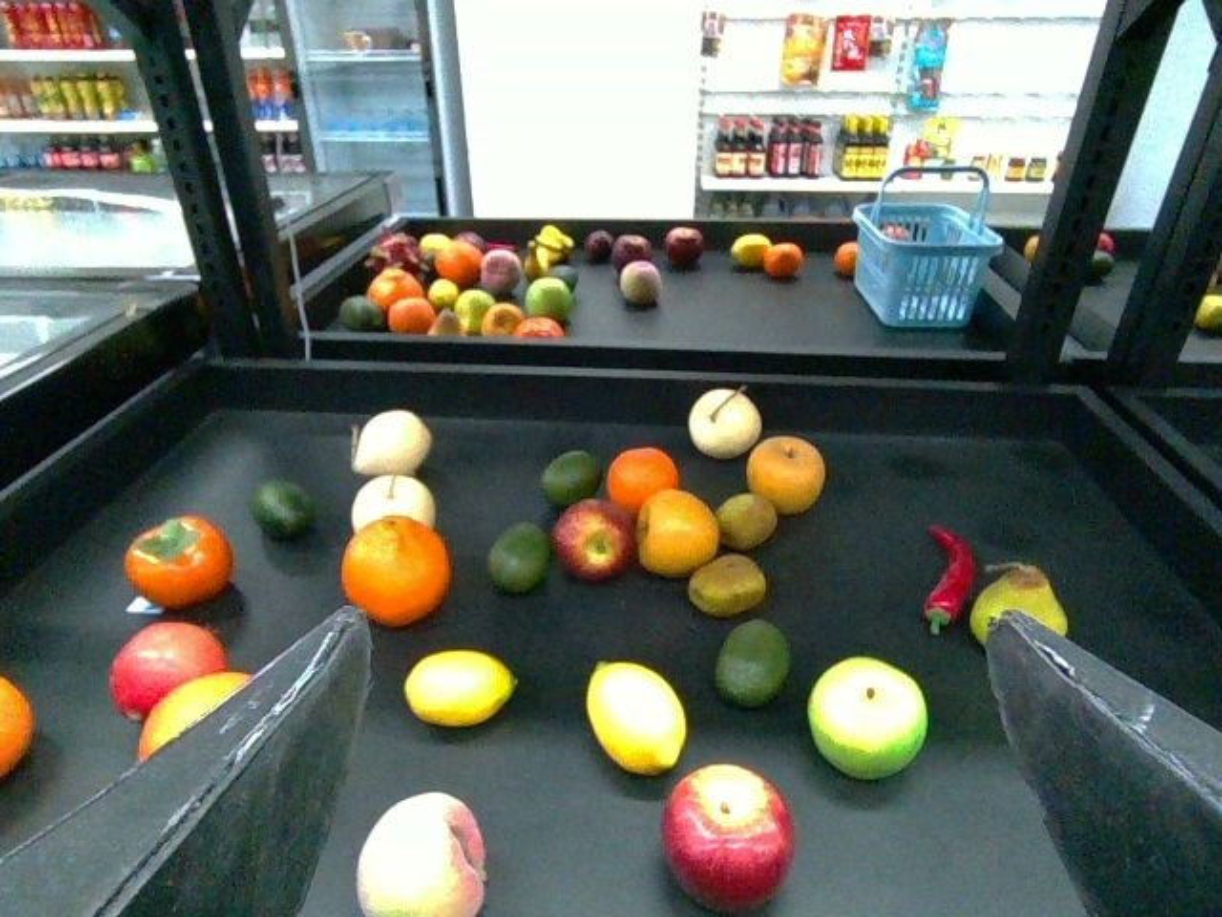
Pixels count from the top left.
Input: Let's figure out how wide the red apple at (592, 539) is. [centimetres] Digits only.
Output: 7.6
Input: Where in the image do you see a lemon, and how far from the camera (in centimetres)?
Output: (636, 717), 54.3 cm
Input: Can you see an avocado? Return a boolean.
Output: True
